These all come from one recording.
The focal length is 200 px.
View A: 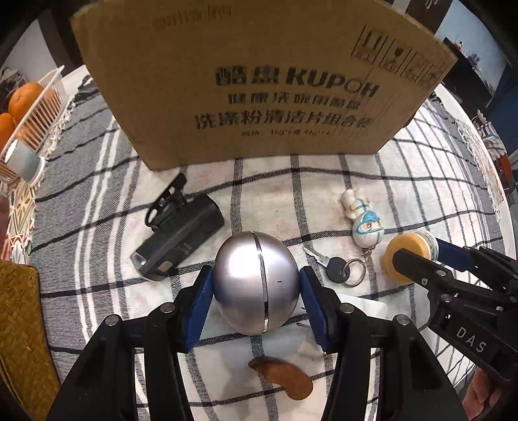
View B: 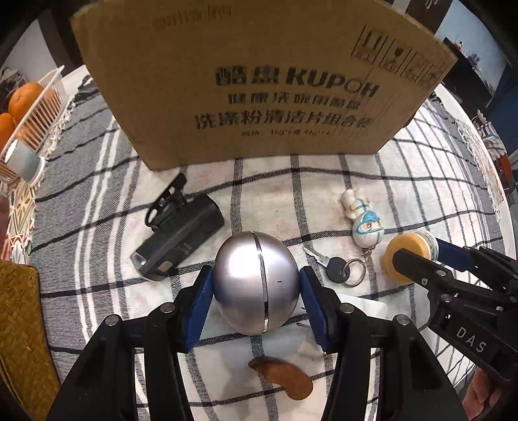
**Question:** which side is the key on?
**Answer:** Right.

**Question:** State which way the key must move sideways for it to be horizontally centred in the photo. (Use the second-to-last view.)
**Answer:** Left.

